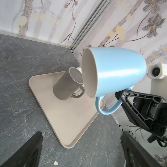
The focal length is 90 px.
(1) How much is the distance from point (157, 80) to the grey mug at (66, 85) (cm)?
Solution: 26.4 centimetres
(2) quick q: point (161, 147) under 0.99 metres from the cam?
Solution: yes
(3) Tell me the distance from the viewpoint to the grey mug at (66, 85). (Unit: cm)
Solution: 34.0 centimetres
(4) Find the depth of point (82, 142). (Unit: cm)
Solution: 35.2 centimetres
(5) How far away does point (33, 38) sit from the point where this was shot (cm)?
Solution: 51.3 centimetres
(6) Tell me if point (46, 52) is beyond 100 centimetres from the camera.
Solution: no
